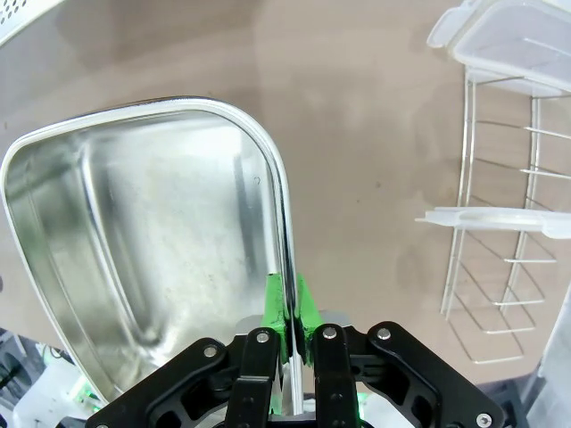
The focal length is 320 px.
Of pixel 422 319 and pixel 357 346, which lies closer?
pixel 357 346

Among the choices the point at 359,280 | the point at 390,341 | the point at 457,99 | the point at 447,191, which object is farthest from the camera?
the point at 359,280

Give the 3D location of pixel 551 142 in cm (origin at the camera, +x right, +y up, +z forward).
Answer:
(30.5, 8.9, 27.4)

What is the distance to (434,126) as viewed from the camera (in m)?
0.29

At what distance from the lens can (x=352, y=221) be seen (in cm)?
33.4

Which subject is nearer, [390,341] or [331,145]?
[390,341]

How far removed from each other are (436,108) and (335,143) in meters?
0.11

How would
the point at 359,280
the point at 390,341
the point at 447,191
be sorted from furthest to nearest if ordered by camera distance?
the point at 359,280, the point at 447,191, the point at 390,341

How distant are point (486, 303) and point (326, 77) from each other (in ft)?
1.07

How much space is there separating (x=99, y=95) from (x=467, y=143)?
412mm

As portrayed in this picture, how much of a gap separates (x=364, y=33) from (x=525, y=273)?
338 mm

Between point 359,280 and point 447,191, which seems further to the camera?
point 359,280

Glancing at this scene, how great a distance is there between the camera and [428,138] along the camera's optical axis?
0.30 metres

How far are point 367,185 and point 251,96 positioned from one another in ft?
0.48

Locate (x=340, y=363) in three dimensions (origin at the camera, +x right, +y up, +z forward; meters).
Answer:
(0.016, -0.042, 0.087)

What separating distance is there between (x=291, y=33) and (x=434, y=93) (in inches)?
6.04

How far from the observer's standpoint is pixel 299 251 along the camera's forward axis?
1.147 feet

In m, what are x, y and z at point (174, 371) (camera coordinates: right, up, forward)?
(-0.033, -0.046, 0.086)

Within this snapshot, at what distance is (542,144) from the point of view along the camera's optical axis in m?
0.28

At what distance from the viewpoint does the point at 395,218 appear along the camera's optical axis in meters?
0.33

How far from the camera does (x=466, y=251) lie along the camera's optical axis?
0.33 m

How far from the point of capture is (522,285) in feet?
1.08

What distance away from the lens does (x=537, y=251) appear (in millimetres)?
314
